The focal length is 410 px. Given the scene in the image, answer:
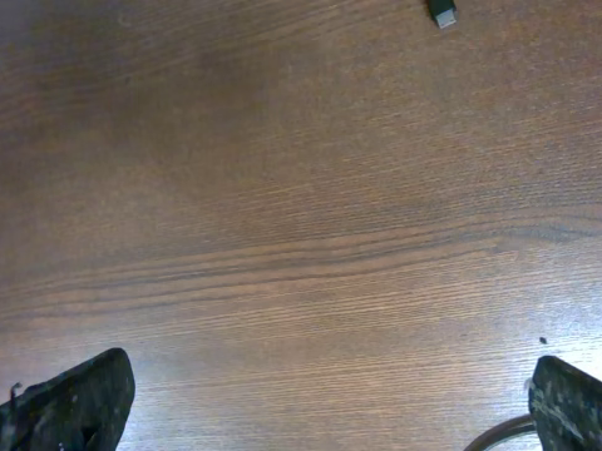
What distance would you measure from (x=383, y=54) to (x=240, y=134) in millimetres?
116

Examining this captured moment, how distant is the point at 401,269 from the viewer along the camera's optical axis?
28.0 cm

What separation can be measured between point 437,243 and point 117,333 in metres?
0.266

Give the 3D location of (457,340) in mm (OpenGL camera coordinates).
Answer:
(108, -80, -274)

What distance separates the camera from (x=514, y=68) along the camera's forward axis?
250 mm

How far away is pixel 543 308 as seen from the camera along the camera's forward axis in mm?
257

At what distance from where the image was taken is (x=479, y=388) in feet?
0.893

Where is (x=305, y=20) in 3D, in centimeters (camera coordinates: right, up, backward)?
(0.4, 14.4, -28.4)

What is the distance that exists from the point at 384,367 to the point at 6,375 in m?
0.334

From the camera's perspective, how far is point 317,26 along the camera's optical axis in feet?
0.926

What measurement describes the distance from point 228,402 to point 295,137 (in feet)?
0.695

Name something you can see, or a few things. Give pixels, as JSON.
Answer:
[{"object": "cable curve", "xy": [501, 437]}, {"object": "small plug", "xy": [442, 16]}]

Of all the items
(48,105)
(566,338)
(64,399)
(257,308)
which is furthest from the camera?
(48,105)

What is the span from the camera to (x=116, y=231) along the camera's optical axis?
0.339m

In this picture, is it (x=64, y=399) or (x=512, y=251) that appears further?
(x=512, y=251)

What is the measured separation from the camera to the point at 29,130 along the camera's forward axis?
13.90 inches

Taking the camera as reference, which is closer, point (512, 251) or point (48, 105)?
point (512, 251)

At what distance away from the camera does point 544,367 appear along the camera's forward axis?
0.085 meters
